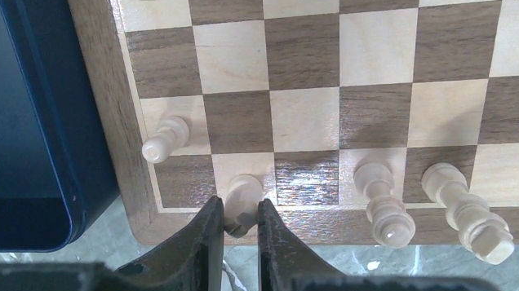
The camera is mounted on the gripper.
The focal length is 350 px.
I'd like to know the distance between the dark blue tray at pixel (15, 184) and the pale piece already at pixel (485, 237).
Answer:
Around 25 cm.
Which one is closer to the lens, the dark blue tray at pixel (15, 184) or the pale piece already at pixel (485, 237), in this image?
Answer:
The pale piece already, it seems.
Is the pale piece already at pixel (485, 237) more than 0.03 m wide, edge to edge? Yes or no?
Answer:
No.
